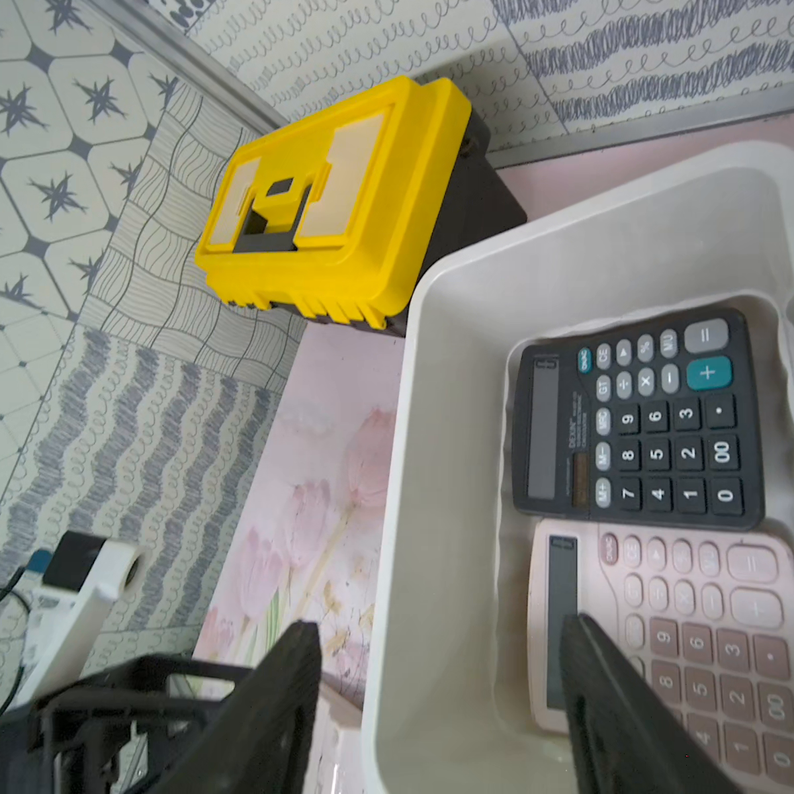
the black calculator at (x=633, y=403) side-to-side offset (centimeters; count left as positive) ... -12.3
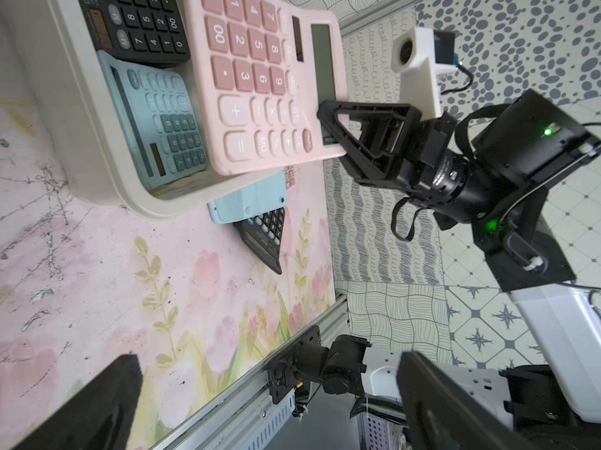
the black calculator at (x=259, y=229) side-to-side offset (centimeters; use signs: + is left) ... 1.7
